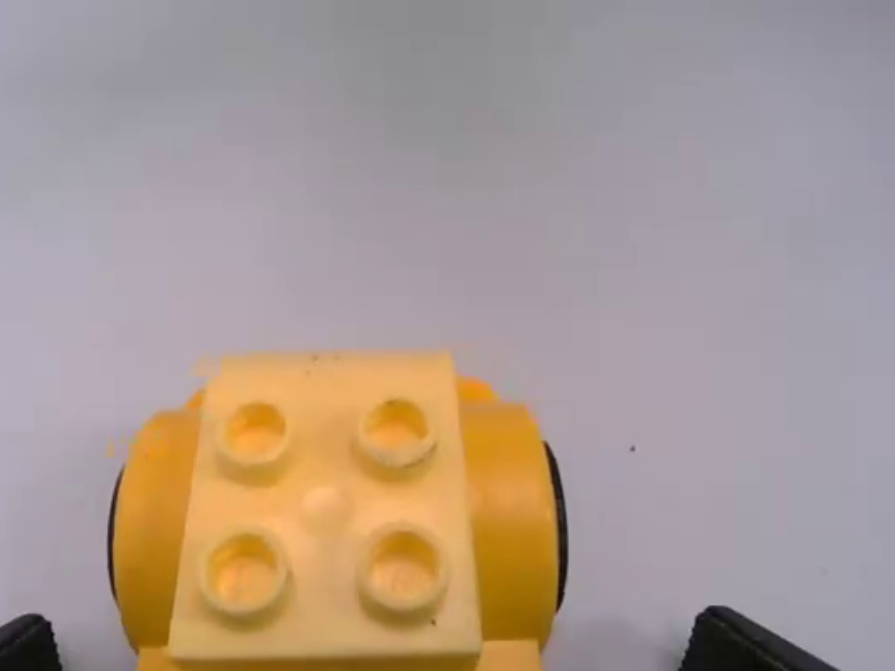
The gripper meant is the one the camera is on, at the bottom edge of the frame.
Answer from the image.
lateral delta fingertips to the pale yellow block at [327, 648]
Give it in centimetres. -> Left 0.5 centimeters.
